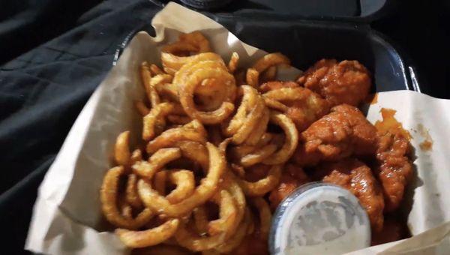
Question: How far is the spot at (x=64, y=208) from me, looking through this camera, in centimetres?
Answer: 46.5 cm.

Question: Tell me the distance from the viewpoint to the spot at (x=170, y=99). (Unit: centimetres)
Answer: 53.1 cm.

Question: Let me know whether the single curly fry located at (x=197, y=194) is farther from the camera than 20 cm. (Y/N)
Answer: Y.

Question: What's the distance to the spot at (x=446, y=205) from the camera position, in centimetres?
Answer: 50.1 cm.

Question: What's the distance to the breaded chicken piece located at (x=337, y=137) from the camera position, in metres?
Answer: 0.520 m.

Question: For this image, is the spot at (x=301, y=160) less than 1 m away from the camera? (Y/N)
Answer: Y.

